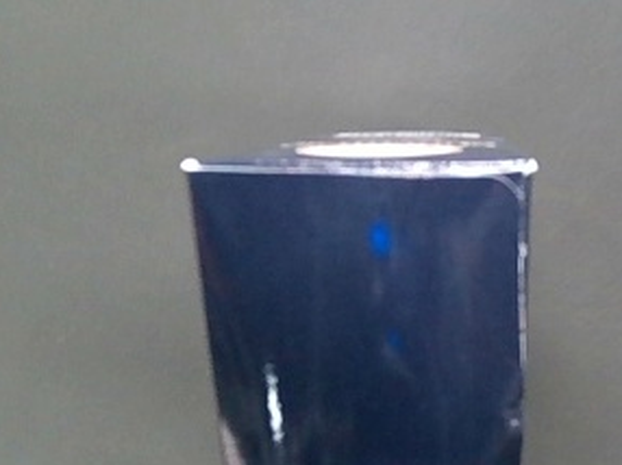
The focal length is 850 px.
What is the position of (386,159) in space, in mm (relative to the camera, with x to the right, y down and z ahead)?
(9, -9, 105)

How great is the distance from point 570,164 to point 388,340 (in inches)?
5.82

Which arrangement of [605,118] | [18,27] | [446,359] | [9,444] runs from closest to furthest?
[446,359]
[605,118]
[18,27]
[9,444]

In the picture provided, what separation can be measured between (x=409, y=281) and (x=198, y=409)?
0.174 metres

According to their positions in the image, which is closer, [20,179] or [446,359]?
[446,359]

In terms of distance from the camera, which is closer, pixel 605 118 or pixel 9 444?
pixel 605 118

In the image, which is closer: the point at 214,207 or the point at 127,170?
the point at 214,207

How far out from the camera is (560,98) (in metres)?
0.232

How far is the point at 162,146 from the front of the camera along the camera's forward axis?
0.254 meters

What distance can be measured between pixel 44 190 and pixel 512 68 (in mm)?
139

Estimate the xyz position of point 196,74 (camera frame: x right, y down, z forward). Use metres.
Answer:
(-0.031, -0.044, 0.249)

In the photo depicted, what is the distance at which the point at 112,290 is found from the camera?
0.263m

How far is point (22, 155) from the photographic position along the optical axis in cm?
26.1

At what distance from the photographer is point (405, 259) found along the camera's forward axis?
0.103m

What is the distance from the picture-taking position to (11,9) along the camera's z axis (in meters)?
0.255

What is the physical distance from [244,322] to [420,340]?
2.3 cm

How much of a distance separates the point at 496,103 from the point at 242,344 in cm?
14.8

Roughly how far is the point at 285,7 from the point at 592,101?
8.9 cm

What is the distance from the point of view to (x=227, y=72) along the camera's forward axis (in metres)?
0.247

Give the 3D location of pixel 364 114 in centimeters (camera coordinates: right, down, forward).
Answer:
(1.6, -3.3, 24.2)

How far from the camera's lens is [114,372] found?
267 millimetres

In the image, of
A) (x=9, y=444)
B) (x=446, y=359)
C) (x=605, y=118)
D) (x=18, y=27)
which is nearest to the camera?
(x=446, y=359)

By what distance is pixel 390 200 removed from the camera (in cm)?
10.3
